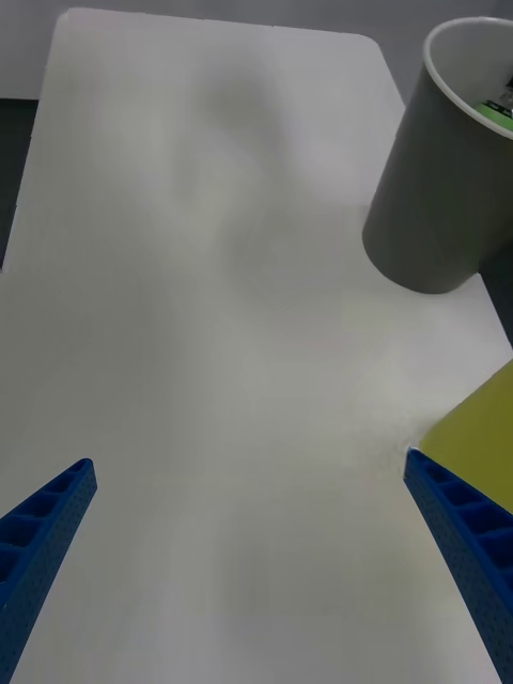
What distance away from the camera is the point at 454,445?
365mm

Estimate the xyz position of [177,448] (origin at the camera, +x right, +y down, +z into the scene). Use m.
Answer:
(-0.071, 0.099, 0.403)

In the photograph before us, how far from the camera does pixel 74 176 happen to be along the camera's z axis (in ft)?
1.783

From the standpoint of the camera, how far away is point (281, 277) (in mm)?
521

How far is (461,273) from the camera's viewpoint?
497mm

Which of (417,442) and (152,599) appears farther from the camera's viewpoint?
(417,442)

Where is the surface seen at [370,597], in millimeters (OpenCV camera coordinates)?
(104, 222, 365)

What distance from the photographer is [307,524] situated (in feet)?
1.271

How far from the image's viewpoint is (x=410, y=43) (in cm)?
169.4

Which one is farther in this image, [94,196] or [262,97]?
[262,97]

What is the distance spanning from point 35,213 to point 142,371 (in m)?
0.249

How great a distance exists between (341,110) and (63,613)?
779 millimetres

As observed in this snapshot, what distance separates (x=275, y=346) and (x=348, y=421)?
11.3cm

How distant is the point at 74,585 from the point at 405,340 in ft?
1.371

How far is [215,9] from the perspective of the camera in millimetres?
1441

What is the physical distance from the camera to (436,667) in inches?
13.63
